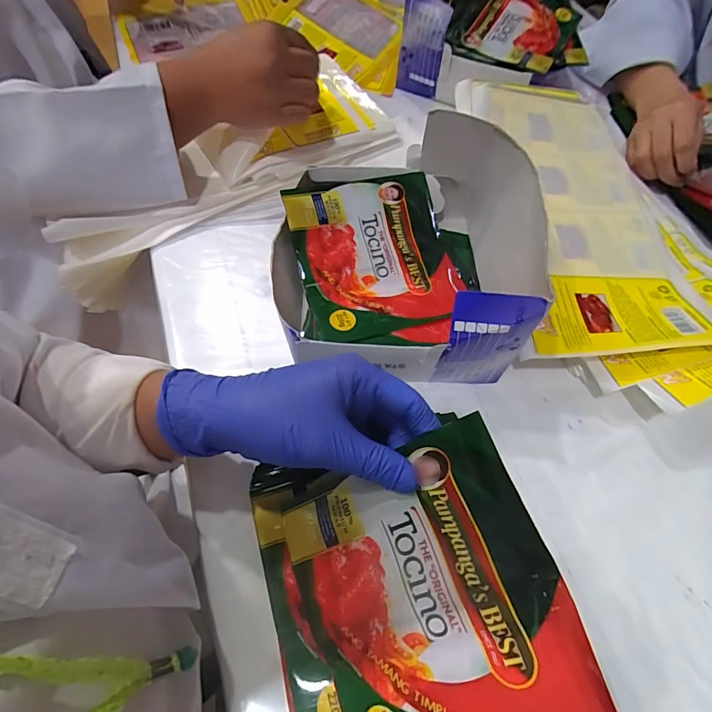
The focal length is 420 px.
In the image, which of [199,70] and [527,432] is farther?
[199,70]

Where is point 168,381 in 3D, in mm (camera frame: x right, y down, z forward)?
(-109, 15, 243)

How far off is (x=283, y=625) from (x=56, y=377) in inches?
8.29

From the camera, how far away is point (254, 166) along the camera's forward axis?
0.443 meters

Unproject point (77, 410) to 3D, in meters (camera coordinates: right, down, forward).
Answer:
(-0.173, 0.034, 0.261)

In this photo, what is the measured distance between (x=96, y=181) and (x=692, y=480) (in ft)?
1.894

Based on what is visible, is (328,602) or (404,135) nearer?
(328,602)

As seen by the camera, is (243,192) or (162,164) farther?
(243,192)

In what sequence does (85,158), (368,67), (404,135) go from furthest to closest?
(368,67), (404,135), (85,158)

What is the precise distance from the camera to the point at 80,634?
0.569 ft

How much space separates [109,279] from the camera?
1.416 ft

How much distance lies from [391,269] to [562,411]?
19.2cm

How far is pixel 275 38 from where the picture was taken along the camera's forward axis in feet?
1.172

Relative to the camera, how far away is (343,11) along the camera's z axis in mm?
610

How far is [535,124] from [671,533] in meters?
0.429

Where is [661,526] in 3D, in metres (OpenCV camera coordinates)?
(0.226, 0.126, 0.309)

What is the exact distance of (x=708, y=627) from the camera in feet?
0.916

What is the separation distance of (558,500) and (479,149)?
0.307 metres

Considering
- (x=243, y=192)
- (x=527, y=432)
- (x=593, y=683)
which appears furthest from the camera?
(x=243, y=192)

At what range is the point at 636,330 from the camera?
1.115 ft

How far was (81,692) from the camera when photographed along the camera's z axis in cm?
16.4

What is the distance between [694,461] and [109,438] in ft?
1.422

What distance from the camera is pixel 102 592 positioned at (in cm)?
17.7
